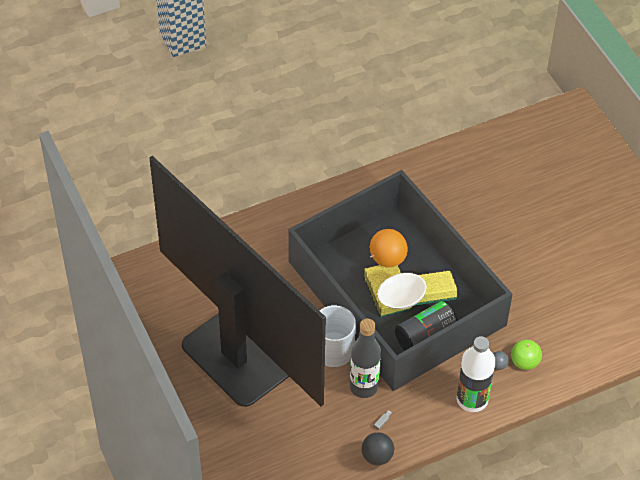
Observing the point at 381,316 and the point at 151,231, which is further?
the point at 151,231

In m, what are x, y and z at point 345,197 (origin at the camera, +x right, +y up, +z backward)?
(0.058, 0.097, -3.762)

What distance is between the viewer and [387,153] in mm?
4874

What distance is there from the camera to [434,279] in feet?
11.618

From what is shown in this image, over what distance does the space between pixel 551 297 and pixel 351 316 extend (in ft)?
1.526

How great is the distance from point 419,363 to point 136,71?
1.951 metres

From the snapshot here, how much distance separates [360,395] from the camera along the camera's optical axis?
344.1cm

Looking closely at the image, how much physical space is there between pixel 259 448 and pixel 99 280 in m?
0.498

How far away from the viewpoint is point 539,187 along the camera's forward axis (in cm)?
378.5

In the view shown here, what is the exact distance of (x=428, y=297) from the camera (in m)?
3.515

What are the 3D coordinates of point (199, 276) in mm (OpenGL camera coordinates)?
(-250, -76, -3426)

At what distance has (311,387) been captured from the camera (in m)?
3.284

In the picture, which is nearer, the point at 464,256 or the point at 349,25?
the point at 464,256

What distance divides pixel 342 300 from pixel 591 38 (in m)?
1.611

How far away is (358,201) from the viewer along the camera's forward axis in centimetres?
362.8

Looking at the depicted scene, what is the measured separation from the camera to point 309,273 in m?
3.570

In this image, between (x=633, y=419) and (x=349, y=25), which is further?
(x=349, y=25)
